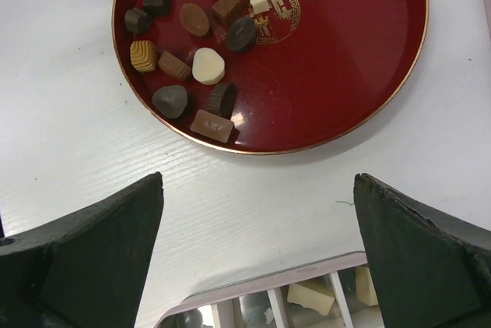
Distance, please: fingertips to the tan ridged square at (142, 47). Use mm. Use a full sentence. The tan ridged square at (142, 47) is located 227 mm from the end effector's fingertips.
How far is the red plate at (323, 71) from my fingertips? Use mm. Use a full sentence. The distance separating the red plate at (323, 71) from the fingertips is 203 mm.
